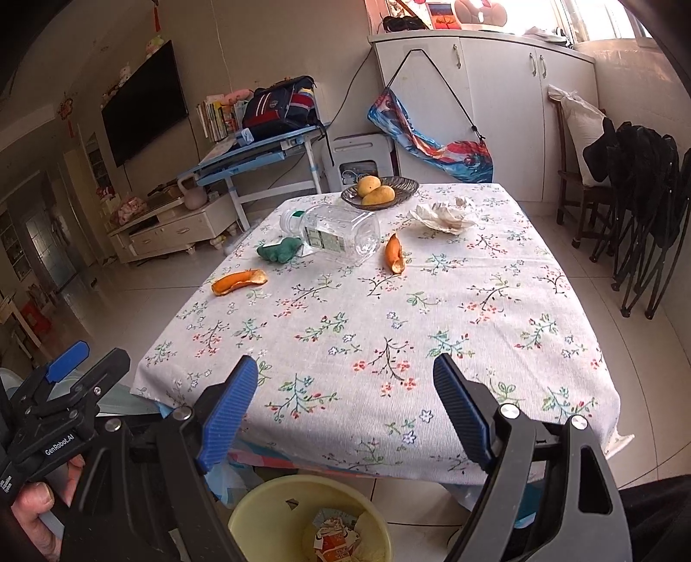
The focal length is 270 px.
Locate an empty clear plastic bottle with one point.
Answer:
[332, 228]

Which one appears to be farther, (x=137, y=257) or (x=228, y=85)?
(x=137, y=257)

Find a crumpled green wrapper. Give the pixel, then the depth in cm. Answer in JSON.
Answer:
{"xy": [278, 250], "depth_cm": 35.9}

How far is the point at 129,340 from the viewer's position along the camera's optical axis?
108.1 cm

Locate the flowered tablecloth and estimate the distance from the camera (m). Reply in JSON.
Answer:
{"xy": [388, 324], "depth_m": 0.238}

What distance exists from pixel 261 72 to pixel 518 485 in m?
1.838

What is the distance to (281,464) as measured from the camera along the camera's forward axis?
0.357 metres

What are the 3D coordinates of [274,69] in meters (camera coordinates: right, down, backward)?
(-0.419, -1.304, -1.127)

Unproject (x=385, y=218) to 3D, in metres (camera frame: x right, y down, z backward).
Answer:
(0.065, -0.117, -0.419)

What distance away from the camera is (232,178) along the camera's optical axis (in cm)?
158.3

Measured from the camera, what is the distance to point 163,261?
178.9 cm

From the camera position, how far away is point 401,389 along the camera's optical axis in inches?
7.07

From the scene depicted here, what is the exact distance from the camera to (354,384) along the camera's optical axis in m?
0.192

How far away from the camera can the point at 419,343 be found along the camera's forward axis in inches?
8.32

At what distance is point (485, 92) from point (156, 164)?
2.416 m

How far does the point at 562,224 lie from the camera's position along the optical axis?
3.404ft

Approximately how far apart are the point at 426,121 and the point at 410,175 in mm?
293

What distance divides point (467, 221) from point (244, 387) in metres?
0.311

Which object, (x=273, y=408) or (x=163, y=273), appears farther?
(x=163, y=273)

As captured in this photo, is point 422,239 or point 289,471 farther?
point 289,471

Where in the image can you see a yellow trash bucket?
(307,518)
